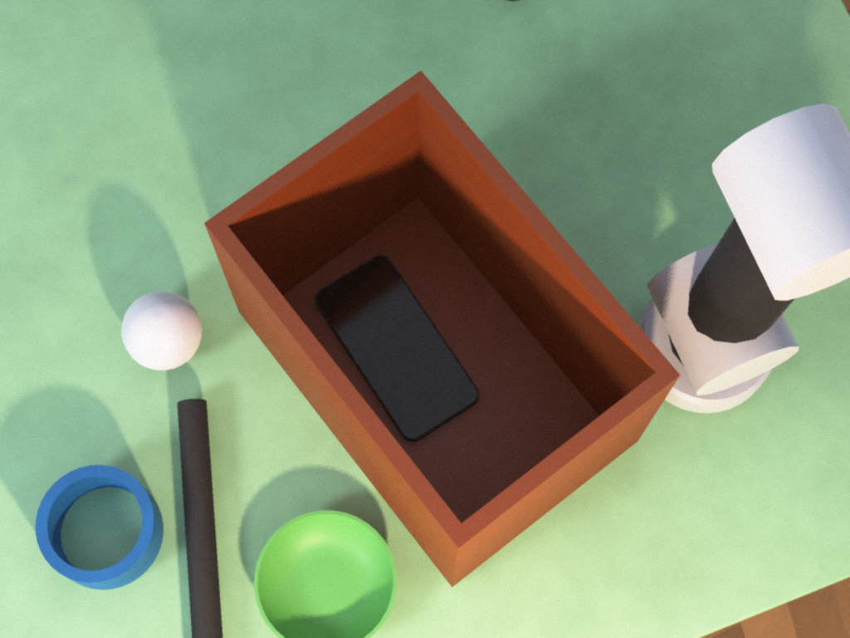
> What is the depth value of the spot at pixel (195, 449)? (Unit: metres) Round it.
roughly 1.3m
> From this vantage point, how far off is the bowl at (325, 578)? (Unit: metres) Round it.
roughly 1.2m
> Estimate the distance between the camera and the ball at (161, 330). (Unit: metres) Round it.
roughly 1.2m
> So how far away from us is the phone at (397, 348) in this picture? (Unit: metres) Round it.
roughly 1.3m
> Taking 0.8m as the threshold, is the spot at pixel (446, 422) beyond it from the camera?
yes
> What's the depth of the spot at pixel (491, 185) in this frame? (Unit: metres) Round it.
roughly 1.1m
